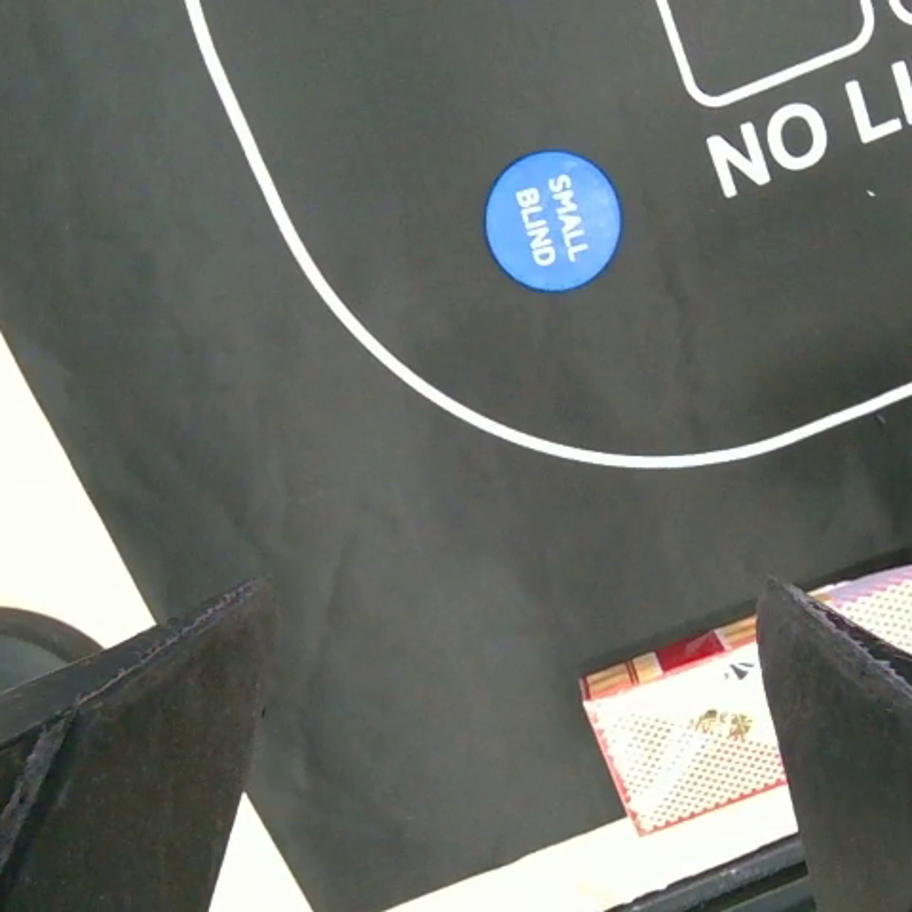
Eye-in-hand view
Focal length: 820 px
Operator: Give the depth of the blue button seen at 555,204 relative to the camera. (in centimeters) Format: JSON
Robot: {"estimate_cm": 29.2}
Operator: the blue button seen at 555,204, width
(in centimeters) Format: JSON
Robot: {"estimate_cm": 4.8}
